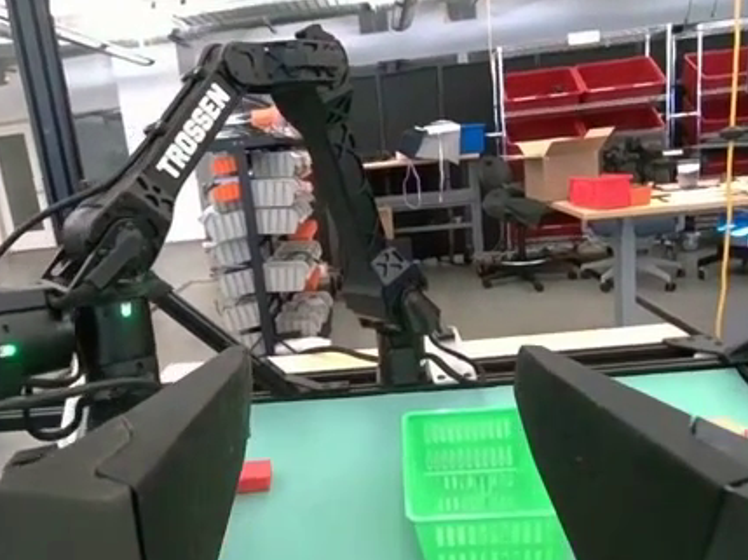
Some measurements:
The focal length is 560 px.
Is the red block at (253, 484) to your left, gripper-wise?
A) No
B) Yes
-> B
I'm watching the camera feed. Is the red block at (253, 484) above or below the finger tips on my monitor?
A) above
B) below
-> B
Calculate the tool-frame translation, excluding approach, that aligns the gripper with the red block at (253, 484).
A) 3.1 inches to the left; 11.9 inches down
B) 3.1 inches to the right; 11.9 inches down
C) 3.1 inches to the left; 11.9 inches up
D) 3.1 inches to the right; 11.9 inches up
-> A
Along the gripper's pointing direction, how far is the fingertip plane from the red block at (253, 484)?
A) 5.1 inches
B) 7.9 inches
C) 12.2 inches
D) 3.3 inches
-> C
